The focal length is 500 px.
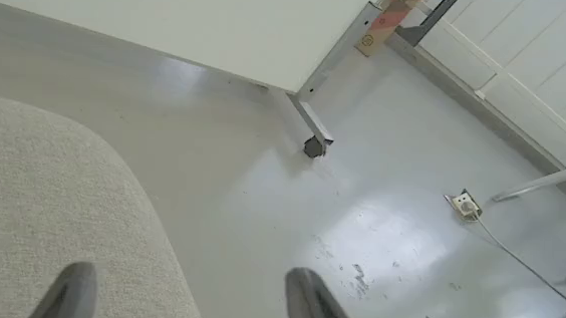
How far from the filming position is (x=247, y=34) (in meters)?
1.207

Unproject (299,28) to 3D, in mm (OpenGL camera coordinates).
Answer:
(34, 304, -1268)

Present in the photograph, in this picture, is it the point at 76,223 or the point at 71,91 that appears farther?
the point at 71,91

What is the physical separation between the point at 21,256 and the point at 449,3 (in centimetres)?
289.1

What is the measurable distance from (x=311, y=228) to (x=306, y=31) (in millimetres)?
472

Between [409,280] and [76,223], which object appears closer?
[76,223]

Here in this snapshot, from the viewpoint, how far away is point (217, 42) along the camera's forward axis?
3.886ft

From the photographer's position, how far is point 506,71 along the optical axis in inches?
119.89

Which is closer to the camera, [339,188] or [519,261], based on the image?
[339,188]

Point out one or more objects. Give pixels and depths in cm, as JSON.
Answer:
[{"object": "floor", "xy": [381, 224], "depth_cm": 142.1}]

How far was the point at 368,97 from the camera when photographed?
2100 millimetres

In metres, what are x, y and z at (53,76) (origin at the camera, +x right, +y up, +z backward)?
(-0.463, 0.174, -0.980)

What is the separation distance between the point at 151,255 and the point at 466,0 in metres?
2.972

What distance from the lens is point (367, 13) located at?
4.343 ft

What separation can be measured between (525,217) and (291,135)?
4.024 ft

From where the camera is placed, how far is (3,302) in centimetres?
21.2

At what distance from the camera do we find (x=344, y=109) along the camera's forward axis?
1.865 meters

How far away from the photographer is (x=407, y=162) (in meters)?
1.874
